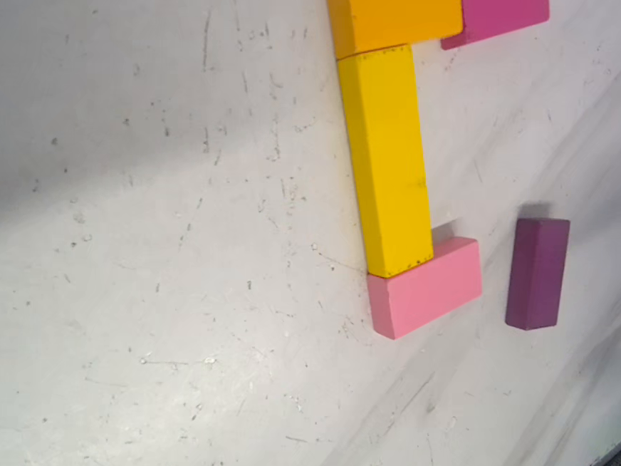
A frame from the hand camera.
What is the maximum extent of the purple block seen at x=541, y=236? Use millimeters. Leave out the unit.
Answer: 59
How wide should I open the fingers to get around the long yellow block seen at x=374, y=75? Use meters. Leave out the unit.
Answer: 0.03
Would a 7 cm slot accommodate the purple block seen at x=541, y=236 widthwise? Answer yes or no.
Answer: yes
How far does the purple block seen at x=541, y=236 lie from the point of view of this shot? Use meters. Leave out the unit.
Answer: 0.27
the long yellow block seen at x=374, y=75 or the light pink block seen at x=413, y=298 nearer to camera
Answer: long yellow block
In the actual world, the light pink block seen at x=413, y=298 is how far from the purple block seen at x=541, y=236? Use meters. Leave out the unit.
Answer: 0.10
